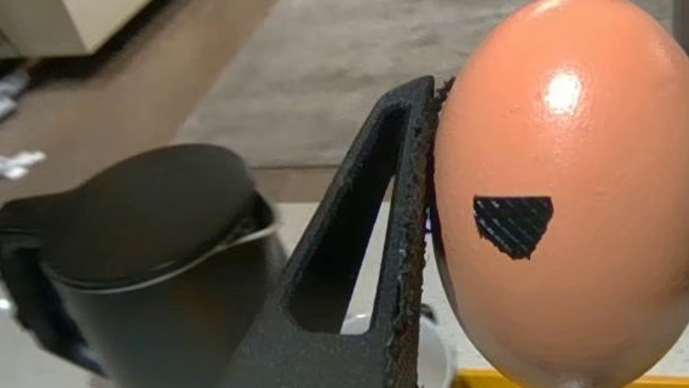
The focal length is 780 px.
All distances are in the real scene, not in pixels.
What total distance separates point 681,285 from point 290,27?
2916mm

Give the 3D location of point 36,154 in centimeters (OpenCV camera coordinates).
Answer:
(-91.5, -12.7, 260.2)

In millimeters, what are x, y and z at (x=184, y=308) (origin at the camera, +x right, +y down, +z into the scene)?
(-81, 59, 438)

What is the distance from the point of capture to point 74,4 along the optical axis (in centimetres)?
277.2

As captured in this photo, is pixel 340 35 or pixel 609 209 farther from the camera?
pixel 340 35

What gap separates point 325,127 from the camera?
7.697ft

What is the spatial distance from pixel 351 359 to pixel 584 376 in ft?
0.136

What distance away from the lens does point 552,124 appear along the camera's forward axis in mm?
93

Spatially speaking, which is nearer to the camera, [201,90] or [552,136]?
[552,136]

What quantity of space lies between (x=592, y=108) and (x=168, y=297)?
0.364m

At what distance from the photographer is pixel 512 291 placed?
9.9cm

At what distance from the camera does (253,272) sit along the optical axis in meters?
0.450

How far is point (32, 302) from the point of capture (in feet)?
1.773

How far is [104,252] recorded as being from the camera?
1.443 feet

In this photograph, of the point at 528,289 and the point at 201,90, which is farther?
the point at 201,90

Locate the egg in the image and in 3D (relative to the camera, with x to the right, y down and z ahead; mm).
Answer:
(569, 198), at (27, 1, 92)

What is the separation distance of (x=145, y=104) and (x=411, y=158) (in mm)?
2701

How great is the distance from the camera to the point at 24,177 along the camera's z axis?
2.499 metres
